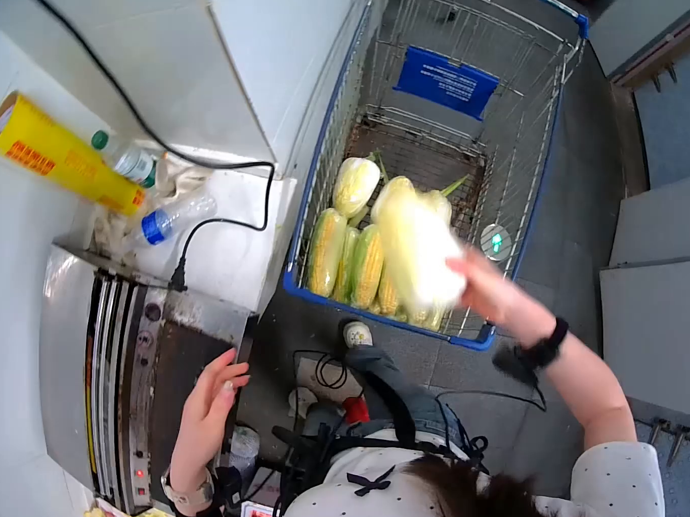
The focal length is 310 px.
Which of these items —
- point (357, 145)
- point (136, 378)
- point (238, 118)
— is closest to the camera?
point (136, 378)

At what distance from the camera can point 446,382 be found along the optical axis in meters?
1.26

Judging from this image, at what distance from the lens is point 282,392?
1289 mm

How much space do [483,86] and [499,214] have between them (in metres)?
0.38

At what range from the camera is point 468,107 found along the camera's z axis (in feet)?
2.59

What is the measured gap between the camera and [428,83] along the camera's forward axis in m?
0.76

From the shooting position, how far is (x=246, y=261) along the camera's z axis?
0.56 meters

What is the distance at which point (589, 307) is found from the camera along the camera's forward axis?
51.34 inches

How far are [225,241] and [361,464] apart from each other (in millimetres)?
451

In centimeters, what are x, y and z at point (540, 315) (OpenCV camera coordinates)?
(22.6, 6.5, 30.6)

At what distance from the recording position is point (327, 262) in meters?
0.65

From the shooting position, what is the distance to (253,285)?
1.841 feet

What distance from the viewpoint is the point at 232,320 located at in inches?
18.48

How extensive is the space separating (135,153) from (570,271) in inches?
74.95

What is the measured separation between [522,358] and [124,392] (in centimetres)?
59.8

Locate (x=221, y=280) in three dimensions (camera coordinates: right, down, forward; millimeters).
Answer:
(-237, 39, 564)

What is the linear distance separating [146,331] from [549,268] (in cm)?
176.4

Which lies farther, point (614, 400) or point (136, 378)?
point (136, 378)

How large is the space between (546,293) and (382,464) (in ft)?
4.93

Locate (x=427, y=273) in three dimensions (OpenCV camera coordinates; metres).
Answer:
(0.094, 0.016, 0.346)

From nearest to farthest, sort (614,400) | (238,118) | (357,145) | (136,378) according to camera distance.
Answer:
(614,400) → (136,378) → (238,118) → (357,145)
